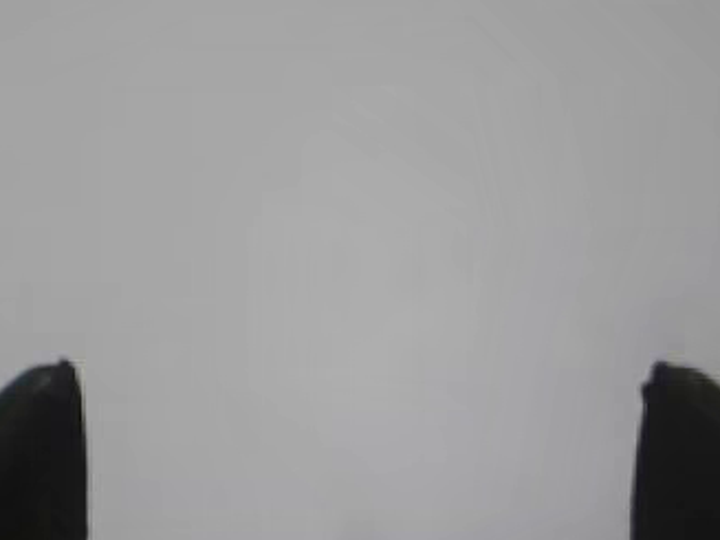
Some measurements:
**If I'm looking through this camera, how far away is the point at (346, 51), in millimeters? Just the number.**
351

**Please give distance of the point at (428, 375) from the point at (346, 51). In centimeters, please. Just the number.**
11

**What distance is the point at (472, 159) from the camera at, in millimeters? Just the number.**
334

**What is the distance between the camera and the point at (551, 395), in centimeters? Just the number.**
31

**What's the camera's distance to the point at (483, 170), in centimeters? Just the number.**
33

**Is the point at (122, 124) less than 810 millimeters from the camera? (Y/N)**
Y

